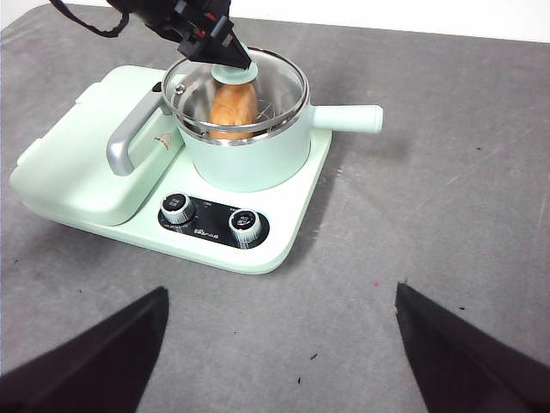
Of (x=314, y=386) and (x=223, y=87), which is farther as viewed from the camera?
(x=223, y=87)

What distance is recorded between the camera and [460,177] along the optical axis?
51.7cm

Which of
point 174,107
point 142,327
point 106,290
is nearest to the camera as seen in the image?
point 142,327

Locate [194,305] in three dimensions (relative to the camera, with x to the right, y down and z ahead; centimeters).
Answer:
(-9.9, 11.4, 44.0)

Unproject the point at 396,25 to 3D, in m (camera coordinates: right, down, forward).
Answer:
(0.218, -0.342, 0.740)

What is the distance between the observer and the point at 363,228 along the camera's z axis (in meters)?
0.483

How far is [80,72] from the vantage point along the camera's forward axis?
747 millimetres

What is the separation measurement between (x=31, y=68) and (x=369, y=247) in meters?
0.750

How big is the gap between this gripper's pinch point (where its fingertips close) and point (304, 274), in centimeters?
33.4

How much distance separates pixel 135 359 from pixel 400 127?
0.553 m

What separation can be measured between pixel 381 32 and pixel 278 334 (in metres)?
0.602

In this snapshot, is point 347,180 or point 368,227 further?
point 347,180

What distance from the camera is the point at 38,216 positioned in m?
0.539

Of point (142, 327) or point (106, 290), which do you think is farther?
point (106, 290)

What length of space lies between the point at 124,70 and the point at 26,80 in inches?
12.28

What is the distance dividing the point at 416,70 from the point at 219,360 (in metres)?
0.554

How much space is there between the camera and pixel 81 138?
0.495 m

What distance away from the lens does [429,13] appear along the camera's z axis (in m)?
0.705

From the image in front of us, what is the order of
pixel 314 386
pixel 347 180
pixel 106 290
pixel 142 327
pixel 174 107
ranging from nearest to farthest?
pixel 142 327, pixel 314 386, pixel 174 107, pixel 106 290, pixel 347 180

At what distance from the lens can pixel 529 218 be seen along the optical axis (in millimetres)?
470

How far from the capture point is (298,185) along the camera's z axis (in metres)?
0.463

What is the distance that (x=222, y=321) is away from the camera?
0.427 m

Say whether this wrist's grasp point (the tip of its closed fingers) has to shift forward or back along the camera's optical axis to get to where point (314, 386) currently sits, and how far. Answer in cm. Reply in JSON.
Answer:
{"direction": "forward", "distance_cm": 25.6}

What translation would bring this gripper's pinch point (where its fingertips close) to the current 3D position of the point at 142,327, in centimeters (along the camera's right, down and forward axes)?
(-3.8, 0.2, -2.1)

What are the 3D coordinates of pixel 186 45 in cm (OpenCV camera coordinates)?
(-9.0, -15.0, 36.5)

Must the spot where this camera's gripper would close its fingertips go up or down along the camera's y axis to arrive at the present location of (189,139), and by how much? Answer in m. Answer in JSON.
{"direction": "up", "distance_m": 0.101}

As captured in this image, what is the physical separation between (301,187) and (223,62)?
6.43 inches
